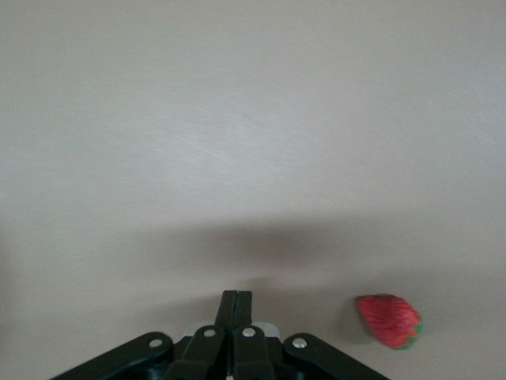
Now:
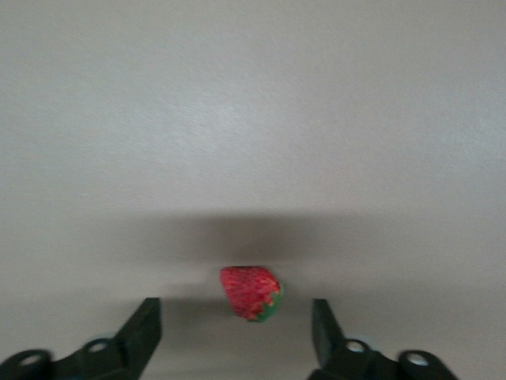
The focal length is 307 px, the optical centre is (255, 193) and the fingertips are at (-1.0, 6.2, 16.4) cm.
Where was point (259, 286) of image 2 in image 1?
[402, 320]
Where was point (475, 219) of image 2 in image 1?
out of view
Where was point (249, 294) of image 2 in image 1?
[392, 327]
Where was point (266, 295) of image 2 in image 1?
[409, 327]
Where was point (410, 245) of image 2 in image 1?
out of view
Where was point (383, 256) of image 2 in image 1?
out of view
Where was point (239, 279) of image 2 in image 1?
[379, 312]
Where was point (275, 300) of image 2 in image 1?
[418, 331]
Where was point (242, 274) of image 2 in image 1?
[382, 308]
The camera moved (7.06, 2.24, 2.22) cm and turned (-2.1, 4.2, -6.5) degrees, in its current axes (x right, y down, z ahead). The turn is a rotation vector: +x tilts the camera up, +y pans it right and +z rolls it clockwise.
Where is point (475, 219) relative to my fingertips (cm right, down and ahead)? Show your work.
Same point in image 1: out of view, so can't triangulate
Estimated depth: about 20.1 cm
Right of the camera: about 14.6 cm
Down from the camera: about 1.7 cm
From the fingertips = (right, down, depth) - fingertips = (14.6, 1.7, 20.1) - (-1.0, 6.2, 16.4) = (15.6, -4.5, 3.7) cm
Between the fingers? no
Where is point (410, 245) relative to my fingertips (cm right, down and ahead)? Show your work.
Same point in image 1: out of view, so can't triangulate
Estimated depth: about 19.9 cm
Right of the camera = (x - centre x) * depth / focal length = (410 - 255) * 19.9 / 307 = 10.0 cm
Down from the camera = (y - centre y) * depth / focal length = (245 - 193) * 19.9 / 307 = 3.4 cm
From the fingertips = (right, down, depth) - fingertips = (10.0, 3.4, 19.9) - (-1.0, 6.2, 16.4) = (11.0, -2.8, 3.5) cm
Between the fingers? no
